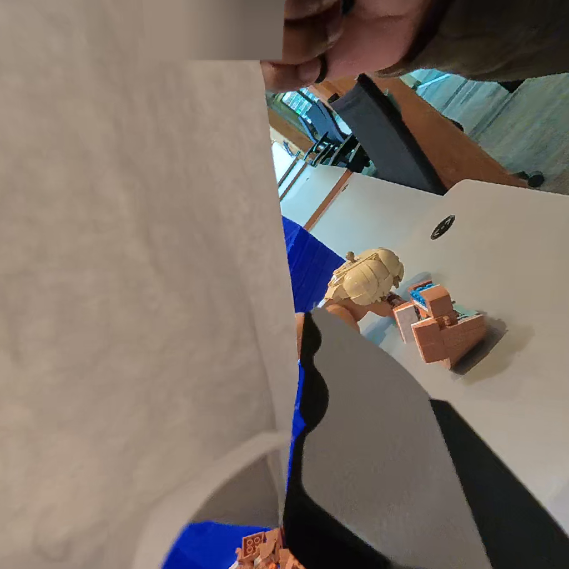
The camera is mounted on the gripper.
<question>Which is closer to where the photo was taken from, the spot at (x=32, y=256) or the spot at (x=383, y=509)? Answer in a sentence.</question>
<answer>The spot at (x=32, y=256) is closest.</answer>
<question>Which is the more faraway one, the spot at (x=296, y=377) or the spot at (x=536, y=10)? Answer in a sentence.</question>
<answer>The spot at (x=536, y=10) lies farther out.</answer>
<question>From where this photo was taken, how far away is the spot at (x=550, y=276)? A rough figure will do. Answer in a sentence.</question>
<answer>That's 14 inches.</answer>
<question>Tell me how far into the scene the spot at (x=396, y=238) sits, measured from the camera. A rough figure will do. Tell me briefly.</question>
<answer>Depth: 38 inches.</answer>
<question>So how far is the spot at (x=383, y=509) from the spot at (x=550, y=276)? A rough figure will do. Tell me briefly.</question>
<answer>roughly 14 inches</answer>
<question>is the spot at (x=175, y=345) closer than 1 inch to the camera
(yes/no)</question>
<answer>No.</answer>
